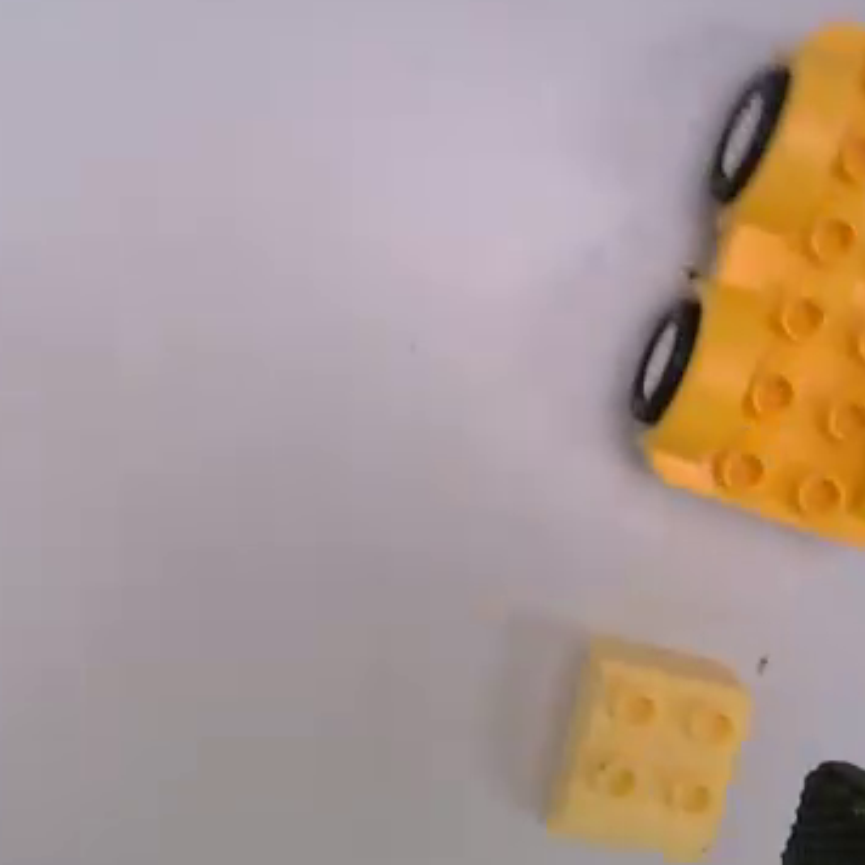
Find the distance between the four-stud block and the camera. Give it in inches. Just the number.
7.9

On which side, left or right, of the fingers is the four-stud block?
right

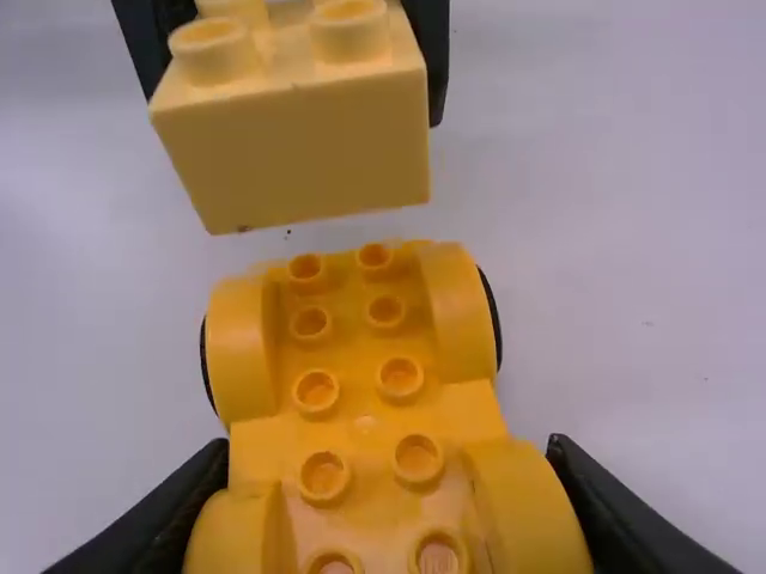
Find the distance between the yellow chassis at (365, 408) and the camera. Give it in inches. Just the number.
3.4

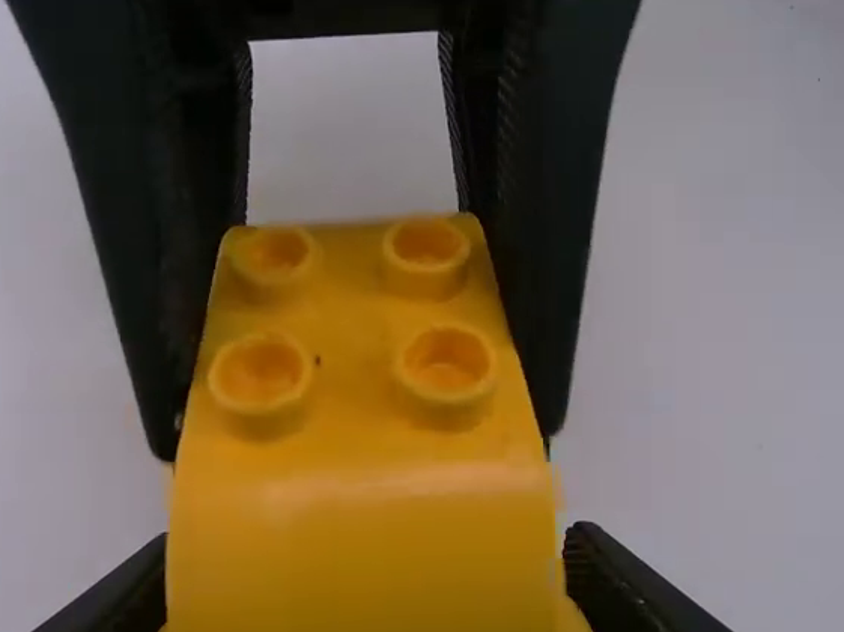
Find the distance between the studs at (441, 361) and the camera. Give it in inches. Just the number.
2.2

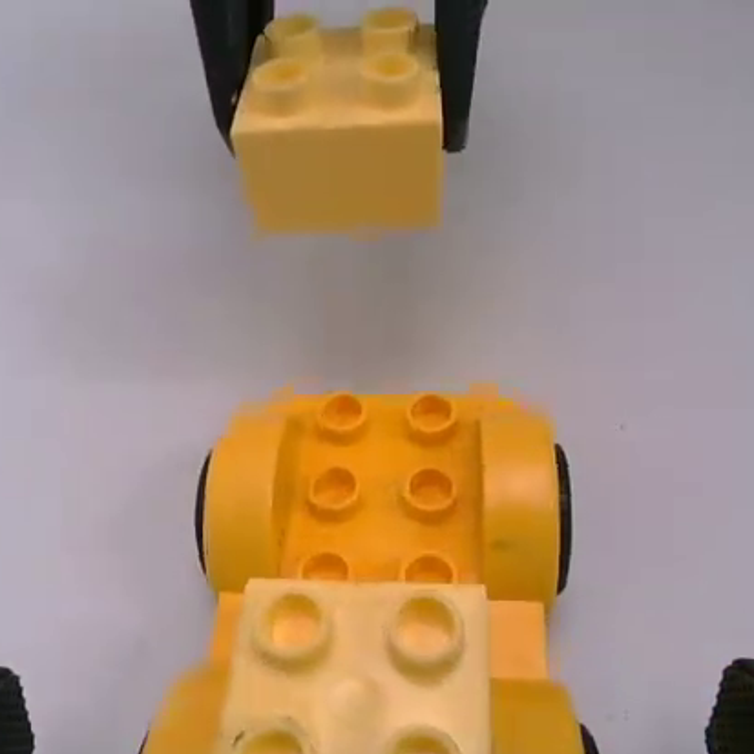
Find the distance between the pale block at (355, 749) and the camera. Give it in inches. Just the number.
3.2

